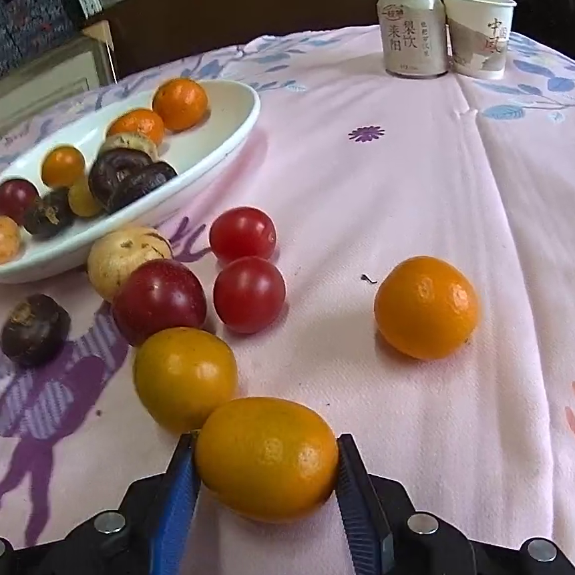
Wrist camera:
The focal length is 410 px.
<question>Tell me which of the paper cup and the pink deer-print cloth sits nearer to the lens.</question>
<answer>The pink deer-print cloth.</answer>
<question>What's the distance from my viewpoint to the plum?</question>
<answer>~15.0 cm.</answer>
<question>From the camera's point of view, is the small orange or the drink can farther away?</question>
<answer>The drink can.</answer>
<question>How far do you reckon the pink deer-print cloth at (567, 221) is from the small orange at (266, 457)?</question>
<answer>~18.6 cm.</answer>
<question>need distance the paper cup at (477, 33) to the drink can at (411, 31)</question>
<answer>~6.3 cm.</answer>
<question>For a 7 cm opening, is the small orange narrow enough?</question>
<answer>Yes.</answer>
